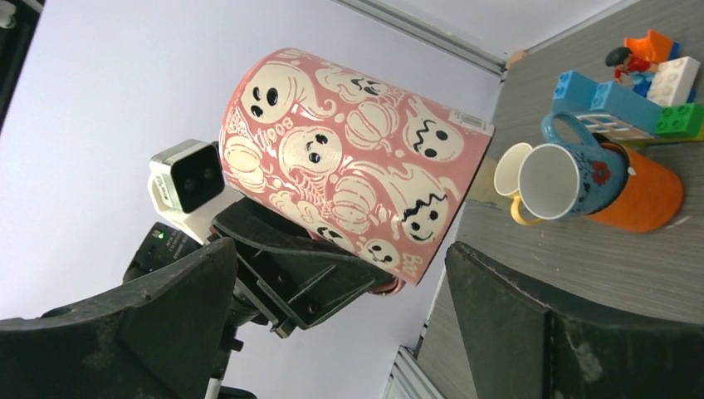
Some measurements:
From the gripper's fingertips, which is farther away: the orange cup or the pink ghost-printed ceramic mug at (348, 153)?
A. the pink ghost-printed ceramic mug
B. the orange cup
B. the orange cup
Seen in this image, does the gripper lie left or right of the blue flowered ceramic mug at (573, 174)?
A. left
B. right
A. left
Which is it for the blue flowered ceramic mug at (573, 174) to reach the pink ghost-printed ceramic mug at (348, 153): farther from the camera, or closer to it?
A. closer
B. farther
A. closer
